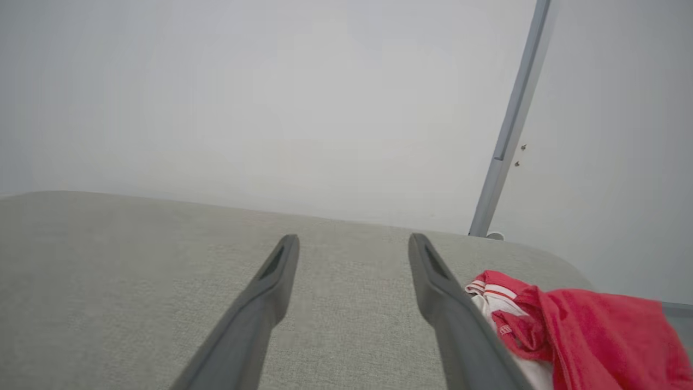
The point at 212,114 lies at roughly twenty-two inches from the camera.
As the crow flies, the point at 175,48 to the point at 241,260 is eighteen inches.
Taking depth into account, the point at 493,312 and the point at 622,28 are twenty-three inches apart.
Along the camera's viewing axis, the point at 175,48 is twenty inches out.
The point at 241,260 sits thirteen inches from the camera.
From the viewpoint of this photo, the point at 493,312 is ten inches away.
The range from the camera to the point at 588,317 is eight inches.
